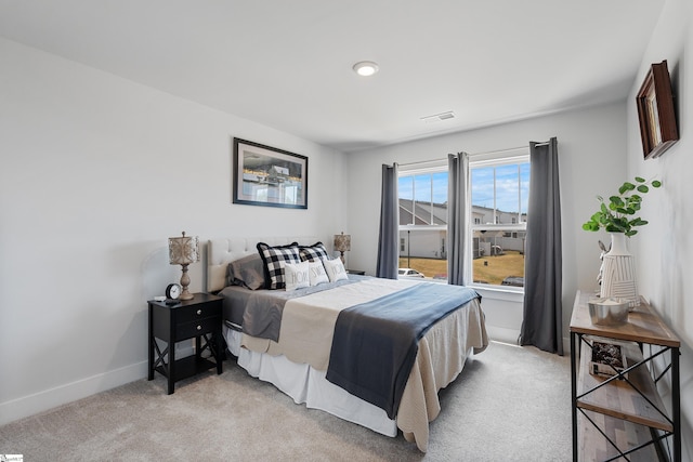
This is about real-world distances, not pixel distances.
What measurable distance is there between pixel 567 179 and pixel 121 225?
440cm

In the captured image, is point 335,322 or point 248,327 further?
point 248,327

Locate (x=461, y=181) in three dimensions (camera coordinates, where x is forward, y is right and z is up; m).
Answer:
(4.06, 1.45, 0.63)

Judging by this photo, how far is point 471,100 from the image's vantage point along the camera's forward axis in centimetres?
317

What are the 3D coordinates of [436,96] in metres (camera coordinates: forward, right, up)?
(3.10, 0.87, 1.29)

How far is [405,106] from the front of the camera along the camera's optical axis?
132 inches

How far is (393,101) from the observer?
320 centimetres

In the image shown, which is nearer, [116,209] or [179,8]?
[179,8]

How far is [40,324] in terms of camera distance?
2.33m

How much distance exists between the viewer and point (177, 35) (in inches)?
83.7

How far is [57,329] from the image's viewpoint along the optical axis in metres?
2.41

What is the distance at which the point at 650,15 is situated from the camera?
194cm

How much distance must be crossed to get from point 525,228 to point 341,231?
2.59 metres

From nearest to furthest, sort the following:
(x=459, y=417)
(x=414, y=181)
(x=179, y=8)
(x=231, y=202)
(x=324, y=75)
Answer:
(x=179, y=8), (x=459, y=417), (x=324, y=75), (x=231, y=202), (x=414, y=181)

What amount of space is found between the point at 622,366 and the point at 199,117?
3857 millimetres

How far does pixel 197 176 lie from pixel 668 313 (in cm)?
375

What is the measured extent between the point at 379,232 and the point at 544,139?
2.36m

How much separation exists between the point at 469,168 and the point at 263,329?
3.17m

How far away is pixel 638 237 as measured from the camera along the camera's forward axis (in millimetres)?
2721

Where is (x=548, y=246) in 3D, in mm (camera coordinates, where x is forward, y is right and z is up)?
(3461, 2169, -163)

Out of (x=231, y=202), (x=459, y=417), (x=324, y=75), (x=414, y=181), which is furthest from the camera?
(x=414, y=181)

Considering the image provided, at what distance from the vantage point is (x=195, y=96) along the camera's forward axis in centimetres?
311

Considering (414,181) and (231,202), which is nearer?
(231,202)
